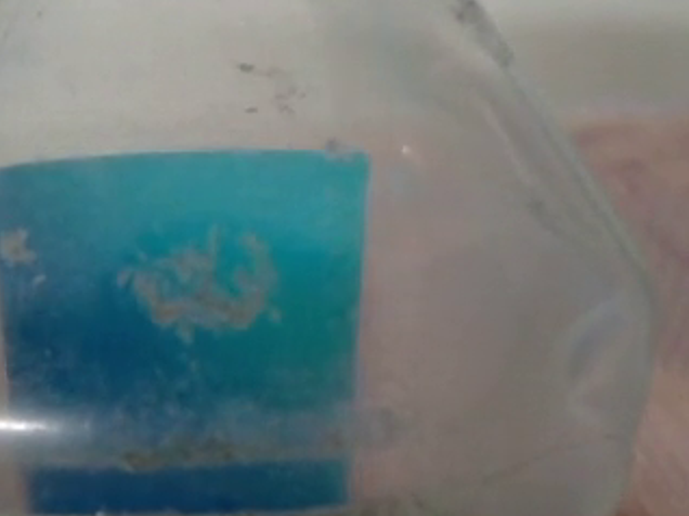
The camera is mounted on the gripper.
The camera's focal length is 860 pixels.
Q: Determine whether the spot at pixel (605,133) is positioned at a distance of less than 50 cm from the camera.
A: yep
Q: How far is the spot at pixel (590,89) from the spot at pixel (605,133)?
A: ~29.1 cm
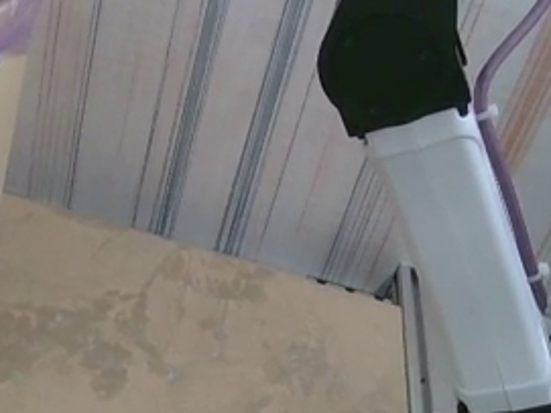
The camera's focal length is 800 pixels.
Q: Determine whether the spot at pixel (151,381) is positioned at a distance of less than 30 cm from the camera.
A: nope
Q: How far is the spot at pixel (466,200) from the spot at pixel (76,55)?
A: ~46.5 cm
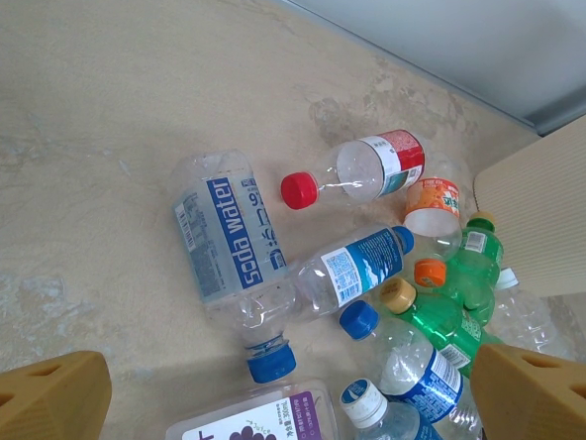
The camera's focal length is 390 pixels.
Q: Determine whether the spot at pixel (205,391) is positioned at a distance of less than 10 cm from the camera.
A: nope
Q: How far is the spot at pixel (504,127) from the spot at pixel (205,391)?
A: ~72.6 cm
